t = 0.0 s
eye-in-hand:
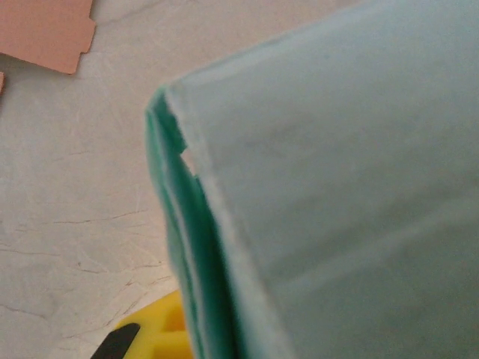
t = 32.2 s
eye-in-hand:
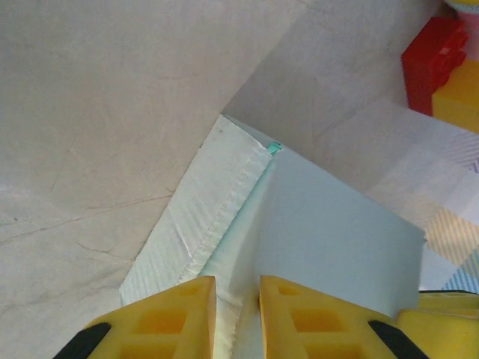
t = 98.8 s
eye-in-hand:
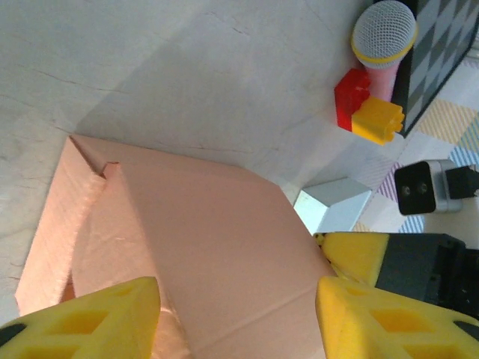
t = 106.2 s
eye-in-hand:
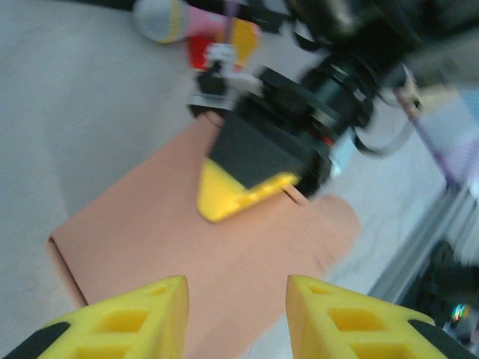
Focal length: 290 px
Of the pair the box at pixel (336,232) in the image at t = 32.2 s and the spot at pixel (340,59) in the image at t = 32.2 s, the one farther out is the spot at pixel (340,59) in the image at t = 32.2 s.
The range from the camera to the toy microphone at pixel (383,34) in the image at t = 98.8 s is 10 inches.
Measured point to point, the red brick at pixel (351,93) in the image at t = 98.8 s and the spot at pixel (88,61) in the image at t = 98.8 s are 10 inches apart.
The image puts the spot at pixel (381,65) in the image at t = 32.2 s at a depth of 7 inches.
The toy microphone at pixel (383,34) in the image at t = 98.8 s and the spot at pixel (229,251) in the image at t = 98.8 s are 9 inches apart.
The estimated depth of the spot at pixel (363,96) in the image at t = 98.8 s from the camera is 12 inches.
